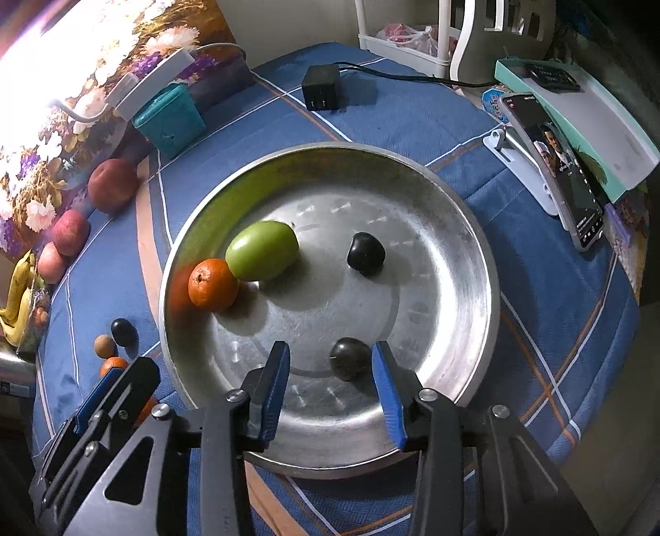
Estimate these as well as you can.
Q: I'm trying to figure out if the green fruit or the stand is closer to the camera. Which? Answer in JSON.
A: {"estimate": "green fruit"}
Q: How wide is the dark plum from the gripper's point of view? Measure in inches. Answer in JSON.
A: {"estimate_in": 1.0}
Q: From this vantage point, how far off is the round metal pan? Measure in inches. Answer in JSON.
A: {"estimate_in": 5.2}
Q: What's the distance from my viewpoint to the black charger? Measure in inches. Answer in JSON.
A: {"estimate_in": 8.5}
